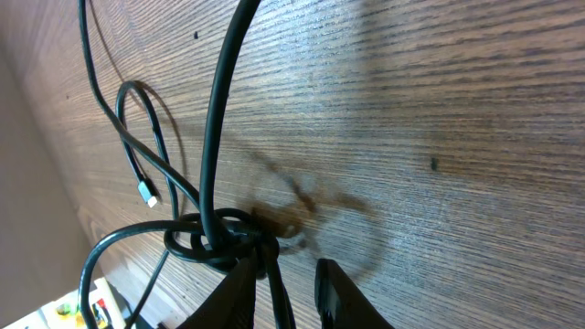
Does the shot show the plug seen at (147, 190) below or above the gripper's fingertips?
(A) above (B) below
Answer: (A)
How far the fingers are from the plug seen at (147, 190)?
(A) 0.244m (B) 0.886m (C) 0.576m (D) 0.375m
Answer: (A)
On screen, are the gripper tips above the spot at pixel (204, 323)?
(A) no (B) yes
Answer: (B)
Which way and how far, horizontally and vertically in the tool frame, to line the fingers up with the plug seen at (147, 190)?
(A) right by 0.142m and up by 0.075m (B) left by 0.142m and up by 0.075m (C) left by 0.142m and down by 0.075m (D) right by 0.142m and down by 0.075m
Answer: (C)
